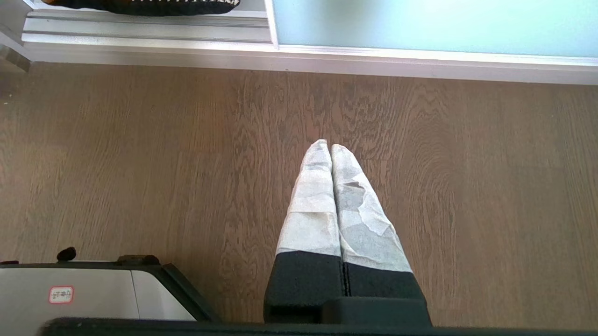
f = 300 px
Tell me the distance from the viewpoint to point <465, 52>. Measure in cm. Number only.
68.4
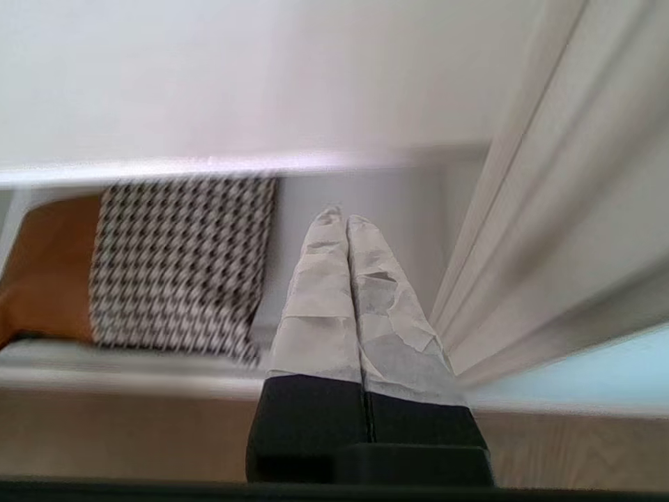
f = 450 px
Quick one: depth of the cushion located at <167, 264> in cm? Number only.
56.3
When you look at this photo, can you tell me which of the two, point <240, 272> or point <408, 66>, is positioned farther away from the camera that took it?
point <240, 272>
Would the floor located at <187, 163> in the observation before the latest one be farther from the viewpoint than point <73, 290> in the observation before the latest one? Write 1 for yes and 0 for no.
1
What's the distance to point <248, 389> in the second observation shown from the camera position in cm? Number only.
65.5
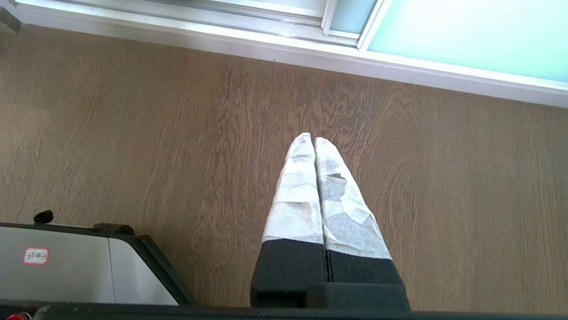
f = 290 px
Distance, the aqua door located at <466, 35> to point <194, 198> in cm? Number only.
70.1
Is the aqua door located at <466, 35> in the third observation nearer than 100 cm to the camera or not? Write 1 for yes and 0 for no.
1
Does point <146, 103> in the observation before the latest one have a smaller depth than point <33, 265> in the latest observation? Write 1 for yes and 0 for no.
1
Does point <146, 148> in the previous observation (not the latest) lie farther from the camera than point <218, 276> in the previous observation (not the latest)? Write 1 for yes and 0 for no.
0
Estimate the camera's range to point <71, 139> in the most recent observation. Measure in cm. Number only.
68.9
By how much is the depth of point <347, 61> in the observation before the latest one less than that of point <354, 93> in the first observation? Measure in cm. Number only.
52.3
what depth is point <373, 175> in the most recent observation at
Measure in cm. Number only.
71.9
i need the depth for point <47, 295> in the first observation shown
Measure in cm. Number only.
40.8
